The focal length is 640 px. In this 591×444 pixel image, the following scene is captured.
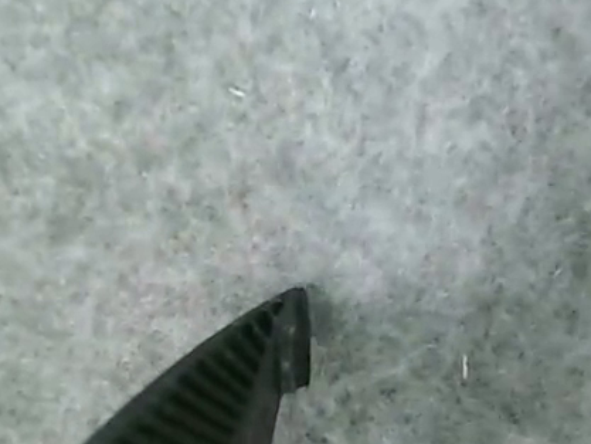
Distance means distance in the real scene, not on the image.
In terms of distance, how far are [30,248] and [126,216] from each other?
18mm

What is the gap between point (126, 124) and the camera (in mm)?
125

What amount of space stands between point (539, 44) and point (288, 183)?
0.058 meters

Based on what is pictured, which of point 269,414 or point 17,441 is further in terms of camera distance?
point 17,441

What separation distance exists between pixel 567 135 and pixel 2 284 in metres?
0.116

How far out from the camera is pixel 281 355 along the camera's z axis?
0.115 m

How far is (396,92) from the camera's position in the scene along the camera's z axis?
12.6 cm

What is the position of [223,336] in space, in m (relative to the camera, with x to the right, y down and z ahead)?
(-0.012, 0.019, 0.110)

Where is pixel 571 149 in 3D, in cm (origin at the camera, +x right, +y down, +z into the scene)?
(5.8, -1.5, 12.9)

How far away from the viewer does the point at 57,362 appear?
5.16 inches

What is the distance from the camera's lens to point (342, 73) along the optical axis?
4.91 inches

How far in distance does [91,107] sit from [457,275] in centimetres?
7.9

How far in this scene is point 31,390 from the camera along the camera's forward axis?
13.2 centimetres

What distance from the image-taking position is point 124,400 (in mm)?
133

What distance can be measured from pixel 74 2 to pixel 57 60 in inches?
0.43

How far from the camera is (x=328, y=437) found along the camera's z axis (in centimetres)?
13.6

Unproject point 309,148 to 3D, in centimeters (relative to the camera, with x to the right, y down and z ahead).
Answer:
(0.3, -1.5, 12.7)

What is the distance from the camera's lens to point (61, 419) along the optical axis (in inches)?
5.23

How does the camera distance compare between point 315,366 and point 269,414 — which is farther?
point 315,366

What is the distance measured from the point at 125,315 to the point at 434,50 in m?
0.080
